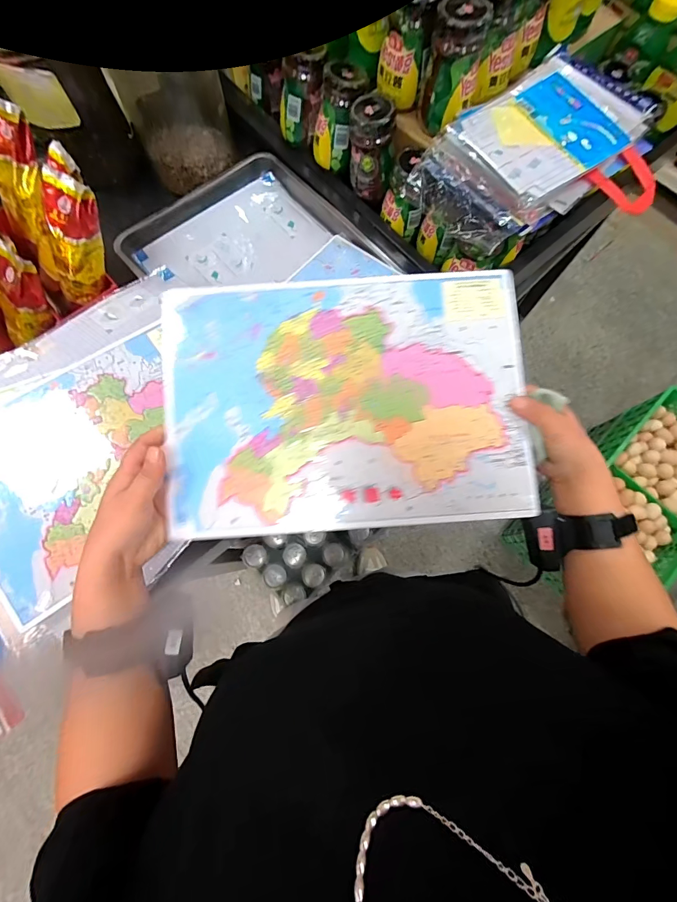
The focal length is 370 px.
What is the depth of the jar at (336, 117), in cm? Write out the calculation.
Opposite edges: (349, 62), (330, 172)
Physical size ≈ 20.7 cm
Size in pixels = √((349 - 330)² + (172 - 62)²) = 112 px
Distance = focal length × physical size / size in pixels = 370 × 20.7 / 112 = 68.4 cm
